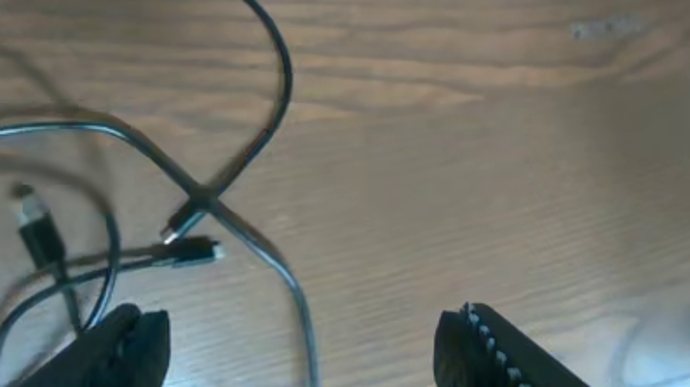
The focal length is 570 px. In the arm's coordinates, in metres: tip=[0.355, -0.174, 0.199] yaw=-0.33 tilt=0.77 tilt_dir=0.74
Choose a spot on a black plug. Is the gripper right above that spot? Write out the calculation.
Black plug: pixel (40, 234)
Spot straight below the gripper: (127, 277)
Gap right in the picture: about -0.041 m
Gap up in the picture: about 0.021 m
Picture right, in the arm's axes = (cos(yaw), sin(yaw)) = (cos(-0.33), sin(-0.33)) = (0.946, -0.324)
Picture up, in the arm's axes = (-sin(yaw), cos(yaw)) = (0.324, 0.946)
Move = gap right * picture right + gap up * picture up = -0.041 * (0.946, -0.324) + 0.021 * (0.324, 0.946) = (-0.032, 0.033) m
New position = tip + move = (0.355, -0.174) + (-0.032, 0.033) = (0.323, -0.141) m
Length of the move = sqrt((-0.032)^2 + 0.033^2) = 0.046 m
Lined up (within 0.02 m)? 0.046 >= 0.02, so no
